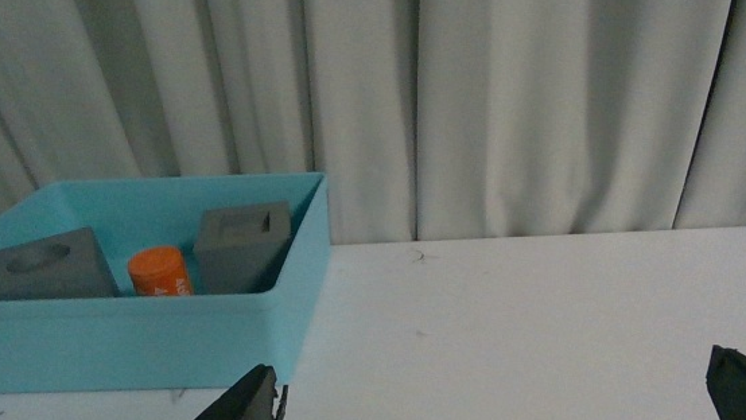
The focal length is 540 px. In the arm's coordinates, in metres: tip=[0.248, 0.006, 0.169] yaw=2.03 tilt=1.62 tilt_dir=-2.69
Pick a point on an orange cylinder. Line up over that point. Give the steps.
Orange cylinder: at (159, 272)
Where the gripper would land: below the picture
Gap right in the picture ≈ -0.252 m
Gap up in the picture ≈ 0.330 m
Picture right, in the arm's axes = (cos(yaw), sin(yaw)) = (cos(2.03), sin(2.03)) = (-0.443, 0.896)
Picture up, in the arm's axes = (-sin(yaw), cos(yaw)) = (-0.896, -0.443)
Move = gap right × picture right + gap up × picture up = -0.252 × (-0.443, 0.896) + 0.330 × (-0.896, -0.443) = (-0.184, -0.372) m
Target = tip + move = (0.248, 0.006) + (-0.184, -0.372) = (0.064, -0.366) m
Length of the move = √((-0.184)² + (-0.372)²) = 0.415 m
Lined up before the move (within 0.02 m)? 0.415 ≥ 0.02, so no
